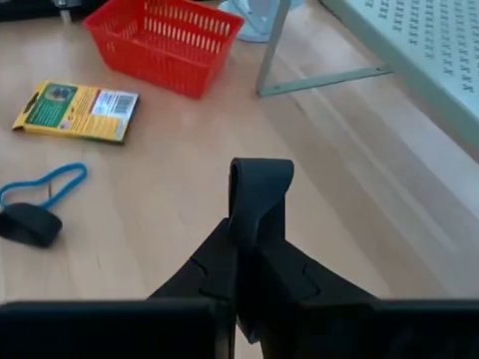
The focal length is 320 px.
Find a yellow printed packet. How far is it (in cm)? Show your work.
Pixel: (77, 108)
Opposite edges: (25, 105), (131, 118)
Span in pixels = √((131 - 25)² + (118 - 105)²) = 107 px
True span ≈ 10.7 cm
Depth = focal length · true span / span in pixels = 320 · 10.7 / 107 = 32.0 cm
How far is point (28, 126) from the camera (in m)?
0.311
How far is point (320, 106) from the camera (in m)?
0.396
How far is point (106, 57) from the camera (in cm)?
37.2
